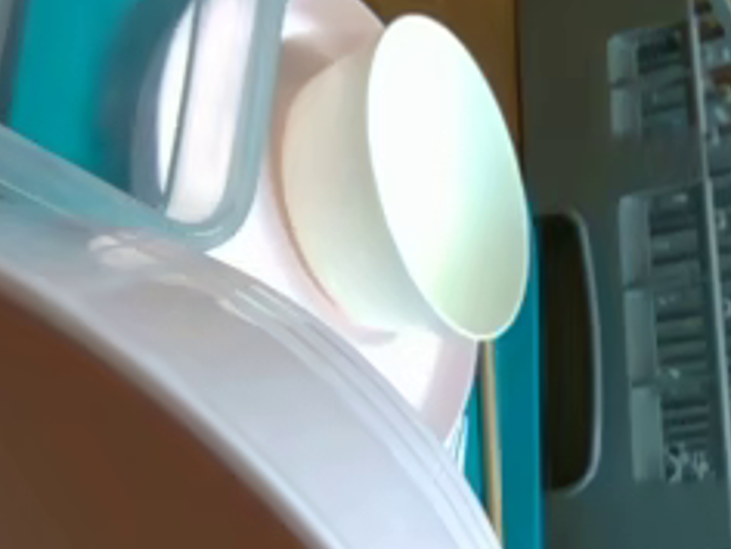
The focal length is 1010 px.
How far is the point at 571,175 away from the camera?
0.56 meters

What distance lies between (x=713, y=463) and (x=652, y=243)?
122 mm

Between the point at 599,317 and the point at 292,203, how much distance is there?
0.747 feet

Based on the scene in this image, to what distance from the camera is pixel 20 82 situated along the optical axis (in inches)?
11.14

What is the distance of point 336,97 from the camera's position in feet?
1.15

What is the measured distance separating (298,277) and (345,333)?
2.8 centimetres

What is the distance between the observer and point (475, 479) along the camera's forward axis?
0.45m

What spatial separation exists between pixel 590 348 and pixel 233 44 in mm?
353

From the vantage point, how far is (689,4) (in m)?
0.55

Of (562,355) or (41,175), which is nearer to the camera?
(41,175)

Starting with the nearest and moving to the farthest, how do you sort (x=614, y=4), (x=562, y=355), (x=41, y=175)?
(x=41, y=175)
(x=562, y=355)
(x=614, y=4)

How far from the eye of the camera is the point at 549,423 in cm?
52.1

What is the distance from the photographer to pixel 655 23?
55.8cm

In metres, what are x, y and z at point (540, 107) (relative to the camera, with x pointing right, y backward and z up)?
(0.101, -0.578, 0.094)

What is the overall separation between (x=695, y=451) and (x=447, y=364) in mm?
158

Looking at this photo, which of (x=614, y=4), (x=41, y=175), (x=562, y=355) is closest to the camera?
(x=41, y=175)

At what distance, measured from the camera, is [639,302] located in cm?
51.7

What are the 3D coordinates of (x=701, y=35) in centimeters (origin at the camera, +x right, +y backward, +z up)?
(23.2, -68.7, 16.5)

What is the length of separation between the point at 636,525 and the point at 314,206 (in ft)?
0.81

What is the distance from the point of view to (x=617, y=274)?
52.6 cm

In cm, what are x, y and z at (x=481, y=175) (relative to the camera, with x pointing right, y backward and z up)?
(4.8, -40.9, 3.9)

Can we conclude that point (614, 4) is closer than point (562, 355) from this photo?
No
